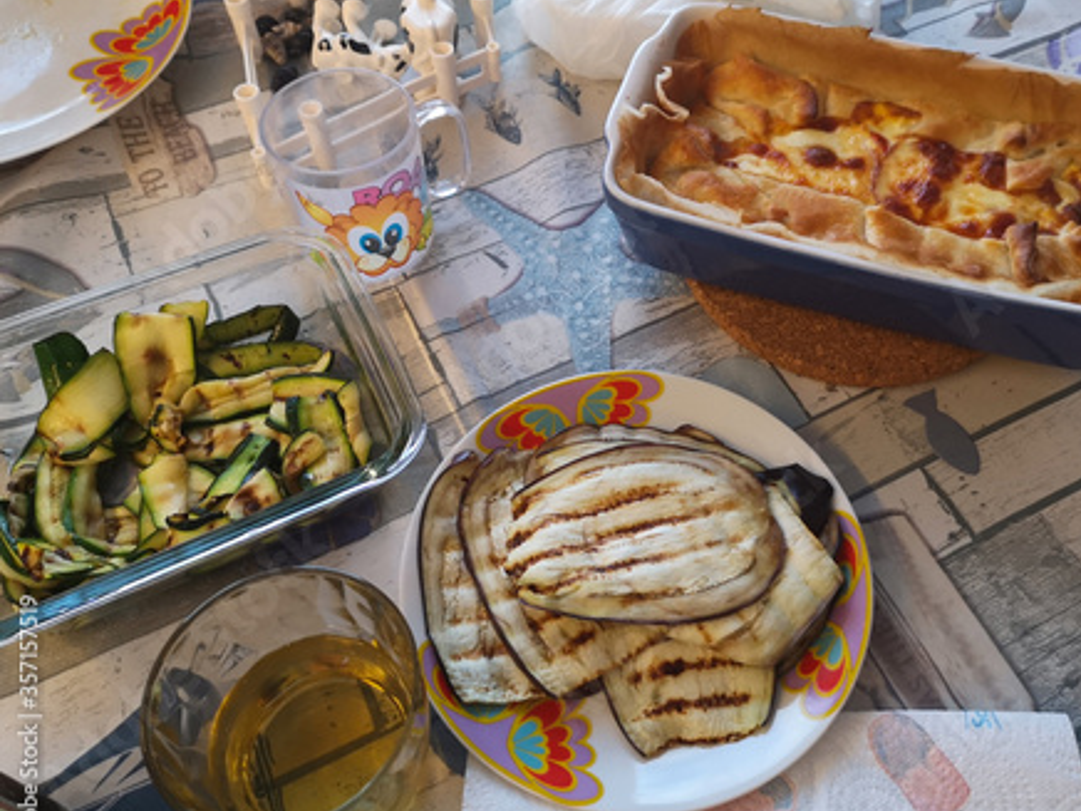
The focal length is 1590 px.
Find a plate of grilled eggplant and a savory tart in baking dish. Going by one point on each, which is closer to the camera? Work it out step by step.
Plate of grilled eggplant: pixel (635, 596), depth ~ 61.4 cm
Savory tart in baking dish: pixel (918, 162), depth ~ 76.9 cm
Compare the depths: 61.4 < 76.9
Closer to the camera: plate of grilled eggplant
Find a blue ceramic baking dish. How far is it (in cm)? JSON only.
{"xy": [876, 279], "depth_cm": 69.4}
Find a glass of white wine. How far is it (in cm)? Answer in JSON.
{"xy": [288, 715], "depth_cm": 62.3}
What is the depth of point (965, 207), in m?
0.757
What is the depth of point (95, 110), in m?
0.827
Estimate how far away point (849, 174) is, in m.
0.769
